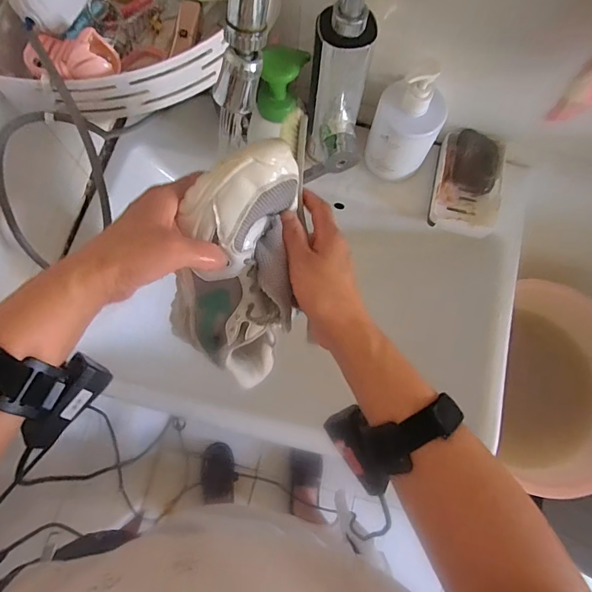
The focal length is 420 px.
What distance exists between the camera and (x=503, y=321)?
21.51 inches

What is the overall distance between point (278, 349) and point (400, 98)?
2.944 ft

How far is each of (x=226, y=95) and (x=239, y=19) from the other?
0.153ft

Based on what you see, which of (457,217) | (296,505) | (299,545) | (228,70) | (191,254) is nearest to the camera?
(228,70)

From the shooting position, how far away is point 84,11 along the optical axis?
39.7 cm

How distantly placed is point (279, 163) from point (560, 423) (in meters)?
0.788

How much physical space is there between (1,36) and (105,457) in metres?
0.655

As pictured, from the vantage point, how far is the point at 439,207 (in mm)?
569

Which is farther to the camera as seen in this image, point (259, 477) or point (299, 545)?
point (259, 477)

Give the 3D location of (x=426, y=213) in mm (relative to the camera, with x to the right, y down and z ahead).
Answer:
(178, -113, 576)

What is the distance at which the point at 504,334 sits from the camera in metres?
0.544

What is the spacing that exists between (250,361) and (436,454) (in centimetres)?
22.5

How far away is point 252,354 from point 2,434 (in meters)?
0.249

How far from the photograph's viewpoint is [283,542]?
1.216ft

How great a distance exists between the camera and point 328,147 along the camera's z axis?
1.660 feet

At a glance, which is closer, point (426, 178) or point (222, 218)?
point (222, 218)

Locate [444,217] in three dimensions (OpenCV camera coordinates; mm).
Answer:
(201, -106, 570)

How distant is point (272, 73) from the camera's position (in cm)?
46.1

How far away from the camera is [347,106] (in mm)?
489

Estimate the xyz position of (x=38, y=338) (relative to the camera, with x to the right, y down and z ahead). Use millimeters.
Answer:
(-167, 28, 274)

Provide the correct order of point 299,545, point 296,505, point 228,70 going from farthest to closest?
point 296,505, point 299,545, point 228,70

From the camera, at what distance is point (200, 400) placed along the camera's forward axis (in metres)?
1.222

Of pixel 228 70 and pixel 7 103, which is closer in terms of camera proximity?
pixel 228 70
